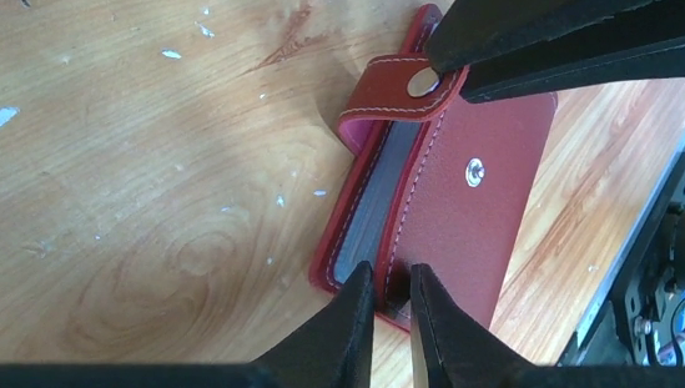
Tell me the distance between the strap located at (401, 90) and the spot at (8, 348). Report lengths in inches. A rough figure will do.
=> 4 in
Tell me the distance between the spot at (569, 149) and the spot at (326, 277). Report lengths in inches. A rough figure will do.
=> 7 in
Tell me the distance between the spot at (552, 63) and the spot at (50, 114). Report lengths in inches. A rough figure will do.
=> 4 in
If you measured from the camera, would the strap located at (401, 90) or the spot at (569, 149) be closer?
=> The strap located at (401, 90)
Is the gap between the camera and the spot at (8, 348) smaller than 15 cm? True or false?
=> True
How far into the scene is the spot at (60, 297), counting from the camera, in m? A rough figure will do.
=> 0.11 m
